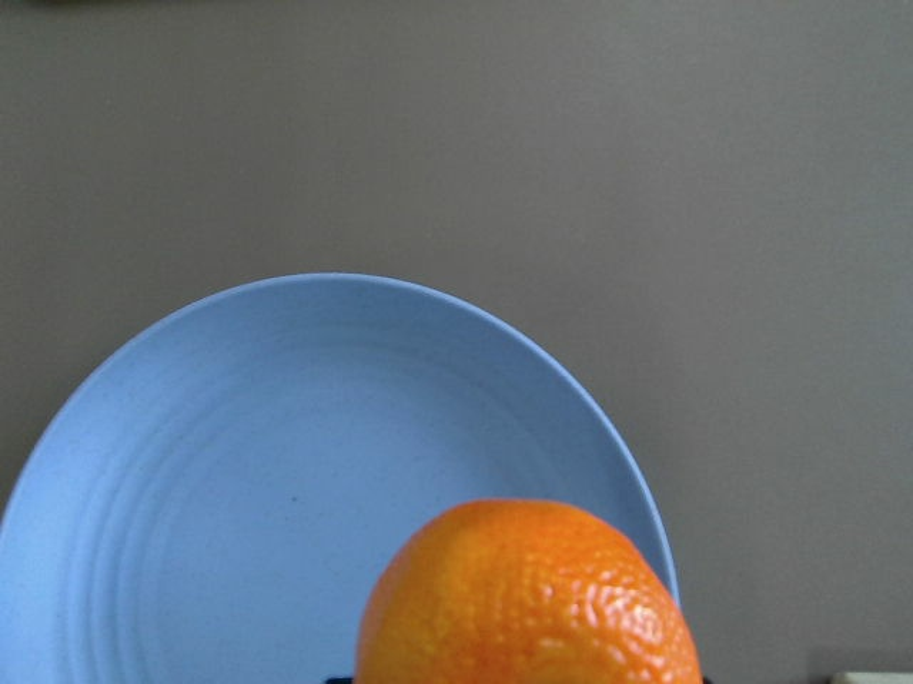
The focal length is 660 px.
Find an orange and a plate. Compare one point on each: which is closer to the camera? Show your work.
Orange: at (511, 590), depth ≈ 11.7 cm
Plate: at (210, 509), depth ≈ 23.9 cm
Depths: 11.7 < 23.9
Answer: orange
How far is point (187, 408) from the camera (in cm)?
23.9
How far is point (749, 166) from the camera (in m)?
0.252
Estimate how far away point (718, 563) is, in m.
0.229
